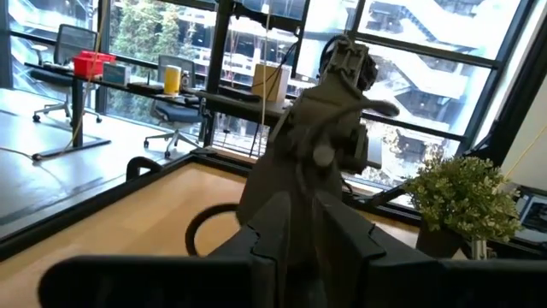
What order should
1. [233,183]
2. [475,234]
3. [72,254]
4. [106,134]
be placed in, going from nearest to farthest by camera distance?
[72,254]
[475,234]
[233,183]
[106,134]

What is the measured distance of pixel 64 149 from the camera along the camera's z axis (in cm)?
253.2

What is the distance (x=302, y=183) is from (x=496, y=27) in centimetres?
373.5

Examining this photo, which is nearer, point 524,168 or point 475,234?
point 475,234

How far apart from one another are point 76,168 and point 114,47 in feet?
6.478

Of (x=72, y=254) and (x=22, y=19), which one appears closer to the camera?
(x=72, y=254)

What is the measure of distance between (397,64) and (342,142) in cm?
333.7

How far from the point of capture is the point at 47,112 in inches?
127.35

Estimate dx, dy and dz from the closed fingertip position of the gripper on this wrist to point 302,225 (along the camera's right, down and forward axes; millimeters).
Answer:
(7, 24, 65)

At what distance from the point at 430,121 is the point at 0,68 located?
17.832 ft

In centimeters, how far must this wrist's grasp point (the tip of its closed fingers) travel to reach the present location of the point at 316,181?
7.8

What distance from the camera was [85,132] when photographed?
10.051 feet

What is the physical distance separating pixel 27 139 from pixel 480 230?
343.8cm

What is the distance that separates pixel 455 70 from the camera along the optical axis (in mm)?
3037

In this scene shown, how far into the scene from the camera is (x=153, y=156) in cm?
288.0

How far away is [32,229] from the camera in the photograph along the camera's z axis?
1.258 feet

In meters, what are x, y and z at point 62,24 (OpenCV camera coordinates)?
(-2.412, -1.495, 3.094)

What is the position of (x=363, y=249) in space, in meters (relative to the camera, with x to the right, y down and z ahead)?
(0.020, 0.021, 0.062)

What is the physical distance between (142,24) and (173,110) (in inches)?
51.72

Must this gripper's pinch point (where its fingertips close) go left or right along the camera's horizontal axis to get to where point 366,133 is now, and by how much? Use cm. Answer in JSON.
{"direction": "right", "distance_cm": 7.8}

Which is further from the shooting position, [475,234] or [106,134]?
[106,134]

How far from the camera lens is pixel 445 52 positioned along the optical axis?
3002 mm

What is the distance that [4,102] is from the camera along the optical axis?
330.0 cm

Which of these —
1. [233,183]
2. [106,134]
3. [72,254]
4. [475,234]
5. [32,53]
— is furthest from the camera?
[32,53]

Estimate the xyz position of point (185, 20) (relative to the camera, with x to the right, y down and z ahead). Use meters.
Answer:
(-1.096, -1.642, 3.306)

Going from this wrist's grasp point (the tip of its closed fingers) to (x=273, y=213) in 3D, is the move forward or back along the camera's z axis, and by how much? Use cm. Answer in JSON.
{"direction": "back", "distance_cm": 2.7}

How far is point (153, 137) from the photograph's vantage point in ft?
10.636
